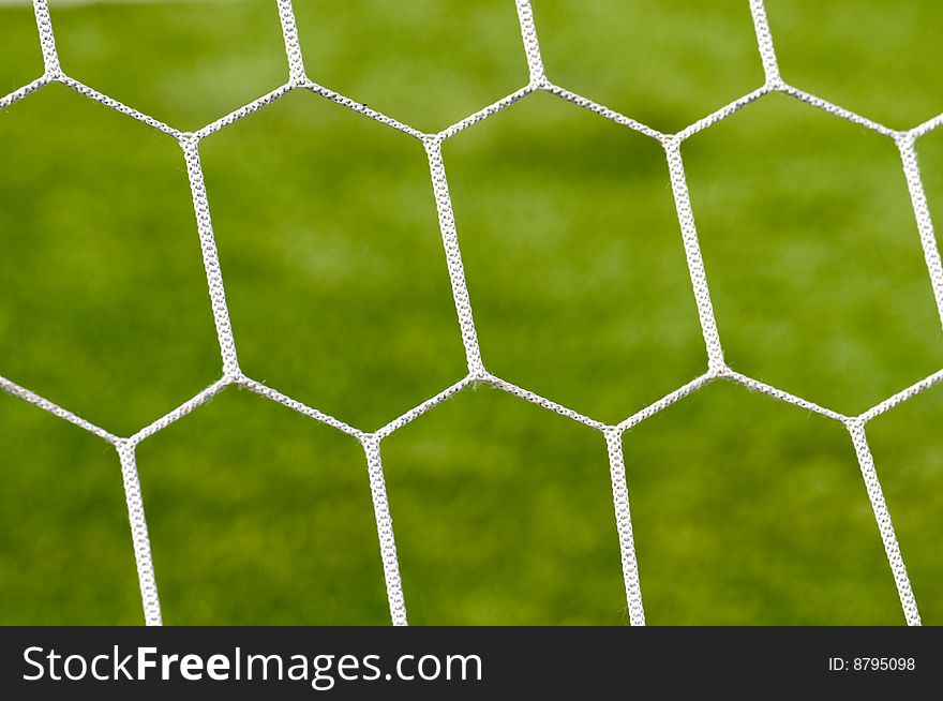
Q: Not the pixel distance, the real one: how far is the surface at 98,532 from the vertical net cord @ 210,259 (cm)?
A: Around 22.1 cm
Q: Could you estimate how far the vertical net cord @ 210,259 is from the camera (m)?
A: Around 0.574 m
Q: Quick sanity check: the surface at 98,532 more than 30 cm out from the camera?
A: Yes
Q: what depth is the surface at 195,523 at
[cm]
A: Around 76.4 cm
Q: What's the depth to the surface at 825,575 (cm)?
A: Around 74.7 cm
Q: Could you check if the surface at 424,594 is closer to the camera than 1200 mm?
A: Yes
